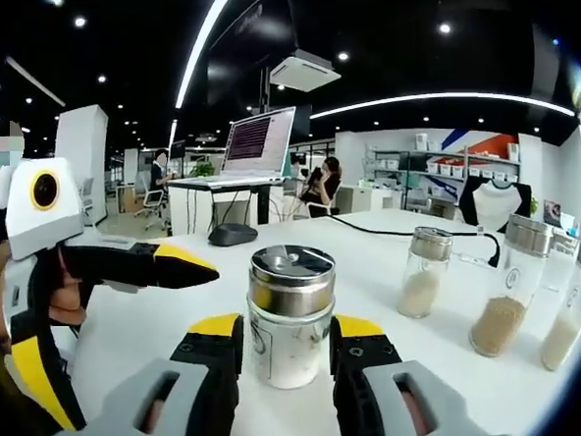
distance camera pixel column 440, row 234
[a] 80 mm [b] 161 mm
b
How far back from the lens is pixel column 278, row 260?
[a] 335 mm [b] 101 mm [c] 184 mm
b
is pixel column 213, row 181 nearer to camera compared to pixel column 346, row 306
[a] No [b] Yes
a
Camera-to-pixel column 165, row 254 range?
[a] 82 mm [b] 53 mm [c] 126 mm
c
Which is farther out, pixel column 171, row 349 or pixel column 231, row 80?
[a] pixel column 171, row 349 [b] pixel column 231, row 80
b
